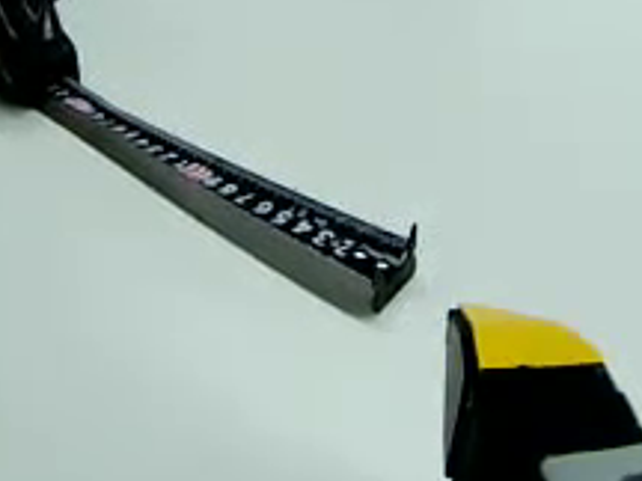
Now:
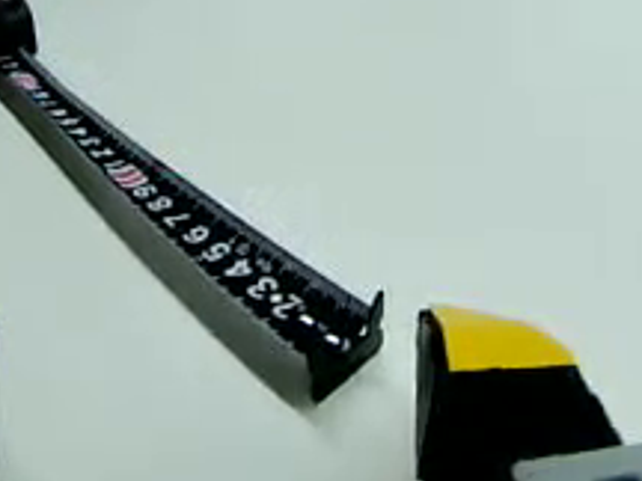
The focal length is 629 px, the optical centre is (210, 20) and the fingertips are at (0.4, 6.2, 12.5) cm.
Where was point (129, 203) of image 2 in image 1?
[204, 193]
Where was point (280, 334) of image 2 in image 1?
[346, 266]
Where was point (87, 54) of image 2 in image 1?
[116, 77]
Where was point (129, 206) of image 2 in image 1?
[204, 196]
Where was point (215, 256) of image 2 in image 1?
[282, 221]
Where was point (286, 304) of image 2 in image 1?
[344, 246]
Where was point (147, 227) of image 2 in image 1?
[224, 209]
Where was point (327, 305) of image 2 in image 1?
[374, 242]
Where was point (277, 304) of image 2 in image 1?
[337, 247]
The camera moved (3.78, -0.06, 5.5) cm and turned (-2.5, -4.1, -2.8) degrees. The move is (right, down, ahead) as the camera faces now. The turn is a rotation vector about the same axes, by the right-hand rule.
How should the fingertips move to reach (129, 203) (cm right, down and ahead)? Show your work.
Match in image 1: (204, 193)
Lens distortion: small
Corrected for the turn = (204, 193) rotated by (2.5, 4.1, 2.8) degrees = (241, 165)
Disparity in x = 241 - 129 = 112 px
Pixels from centre = 241 - 210 = 31 px
Depth = (focal length * move right - pixels from centre * move ahead) / disparity = (629 * 3.78 - 31 * 5.5) / 112 = (2377.62 - 170.5) / 112 = 2207.12 / 112 = 19.7 cm
Right of the camera: about -2.6 cm
Down from the camera: about 6.0 cm
From the fingertips = (right, down, depth) - fingertips = (-2.6, 6.0, 19.7) - (0.4, 6.2, 12.5) = (-3.0, -0.2, 7.2) cm
Would the fingertips close on that exact spot? no
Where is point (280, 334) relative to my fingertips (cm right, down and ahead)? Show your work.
Match in image 1: (346, 266)
Lens distortion: large, but it mostly cancels out here
Corrected for the turn = (346, 266) rotated by (2.5, 4.1, 2.8) degrees = (380, 246)
Disparity in x = 380 - 280 = 100 px
Pixels from centre = 380 - 210 = 170 px
Depth = (focal length * move right - pixels from centre * move ahead) / disparity = (629 * 3.78 - 170 * 5.5) / 100 = (2377.62 - 935) / 100 = 1442.62 / 100 = 14.4 cm
Right of the camera: about 1.8 cm
Down from the camera: about 7.9 cm
From the fingertips = (right, down, depth) - fingertips = (1.8, 7.9, 14.4) - (0.4, 6.2, 12.5) = (1.4, 1.7, 1.9) cm
Would the fingertips close on that exact spot? no
